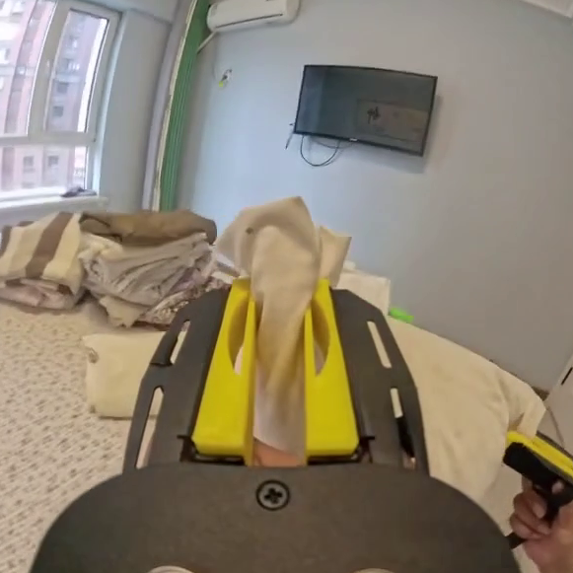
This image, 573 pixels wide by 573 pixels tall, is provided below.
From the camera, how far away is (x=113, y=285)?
65.8cm

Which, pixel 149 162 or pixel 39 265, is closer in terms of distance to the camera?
pixel 39 265

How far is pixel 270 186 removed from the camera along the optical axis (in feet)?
7.206

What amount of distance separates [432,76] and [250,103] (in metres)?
1.473

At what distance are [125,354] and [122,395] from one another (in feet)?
0.300

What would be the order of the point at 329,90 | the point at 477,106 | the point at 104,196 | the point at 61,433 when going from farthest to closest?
the point at 104,196 → the point at 329,90 → the point at 477,106 → the point at 61,433

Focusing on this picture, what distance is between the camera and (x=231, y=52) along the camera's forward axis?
6.622ft

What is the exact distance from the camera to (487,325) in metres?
1.671

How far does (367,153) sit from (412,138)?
0.345 m

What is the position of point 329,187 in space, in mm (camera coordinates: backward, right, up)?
(-1971, 322, 725)

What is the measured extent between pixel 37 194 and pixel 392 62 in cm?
300.0

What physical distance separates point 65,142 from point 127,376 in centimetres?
251.4

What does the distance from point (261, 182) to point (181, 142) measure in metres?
1.033

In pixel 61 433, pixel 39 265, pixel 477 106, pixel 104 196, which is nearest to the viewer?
pixel 61 433

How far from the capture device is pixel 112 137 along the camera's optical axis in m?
2.021

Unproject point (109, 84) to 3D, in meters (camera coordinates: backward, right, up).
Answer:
(-1.761, -1.548, 1.759)

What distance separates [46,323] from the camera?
0.636m

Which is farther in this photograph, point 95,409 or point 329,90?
point 329,90

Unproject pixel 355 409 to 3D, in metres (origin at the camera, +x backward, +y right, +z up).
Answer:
(-0.070, 0.019, -0.033)

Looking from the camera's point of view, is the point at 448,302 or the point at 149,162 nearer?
the point at 448,302

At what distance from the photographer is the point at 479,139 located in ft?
4.578

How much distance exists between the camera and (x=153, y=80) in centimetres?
203.6

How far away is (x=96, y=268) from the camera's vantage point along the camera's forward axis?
646mm
